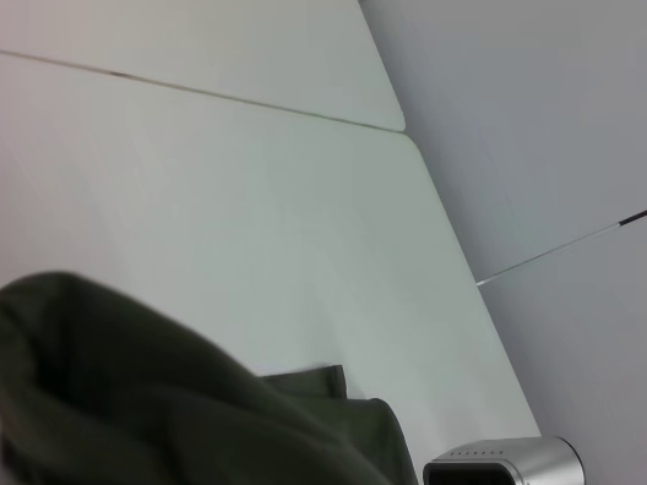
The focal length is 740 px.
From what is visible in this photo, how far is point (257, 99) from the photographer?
0.639 m

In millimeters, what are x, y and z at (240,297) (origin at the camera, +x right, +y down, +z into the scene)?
(-57, 37, 509)

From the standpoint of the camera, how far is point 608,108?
2.646ft

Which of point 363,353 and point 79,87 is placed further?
point 363,353

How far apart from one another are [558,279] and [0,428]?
0.661 metres

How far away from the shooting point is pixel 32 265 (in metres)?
0.384

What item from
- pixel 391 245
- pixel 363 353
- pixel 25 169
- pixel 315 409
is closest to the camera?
pixel 25 169

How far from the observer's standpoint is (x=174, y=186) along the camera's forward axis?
0.501 metres

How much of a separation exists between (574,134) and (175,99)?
47.3 cm

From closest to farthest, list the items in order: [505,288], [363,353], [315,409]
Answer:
[315,409]
[363,353]
[505,288]

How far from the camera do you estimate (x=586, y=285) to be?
83.2cm

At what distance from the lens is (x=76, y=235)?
1.360 feet

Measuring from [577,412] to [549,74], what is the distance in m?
0.379

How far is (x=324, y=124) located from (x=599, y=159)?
12.24 inches

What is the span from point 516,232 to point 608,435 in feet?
0.811

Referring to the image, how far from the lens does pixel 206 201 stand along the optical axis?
522 mm

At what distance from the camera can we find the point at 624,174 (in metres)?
0.804

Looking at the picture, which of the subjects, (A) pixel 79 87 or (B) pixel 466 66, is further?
(B) pixel 466 66

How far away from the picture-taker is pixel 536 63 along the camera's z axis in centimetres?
84.0

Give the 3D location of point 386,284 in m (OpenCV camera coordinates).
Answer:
(0.058, 0.039, 0.688)

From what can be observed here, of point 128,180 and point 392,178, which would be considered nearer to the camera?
point 128,180

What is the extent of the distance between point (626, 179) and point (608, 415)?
0.854 ft

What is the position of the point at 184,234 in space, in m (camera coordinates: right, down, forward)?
(-0.091, -0.005, 0.489)
